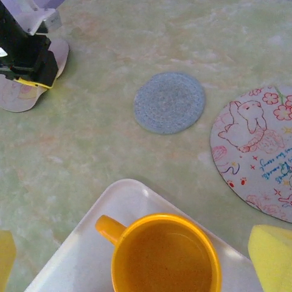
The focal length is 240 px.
left or right for the orange cup near <164, 258>
=> Pretty sure it's right.
left or right for the pink unicorn-print coaster near <16, 98>
=> Pretty sure it's left.
left or right for the white rabbit-print coaster near <271, 158>
=> Pretty sure it's right.
left or right for the white tray near <77, 256>
=> Pretty sure it's left.
left or right for the grey-blue coaster near <169, 102>
=> Pretty sure it's right.
How far forward, along the gripper's axis, is the white tray near <77, 256> from the tips of the jaws?
=> Looks like 136 millimetres.
Robot self-check: advance 110 millimetres in gripper direction; still short of the white rabbit-print coaster near <271, 158>? Write 1 for yes and 0 for no.
=> 1
Forward gap along the gripper's pointing direction between gripper tips and the pink unicorn-print coaster near <16, 98>?
=> That'd be 375 millimetres.
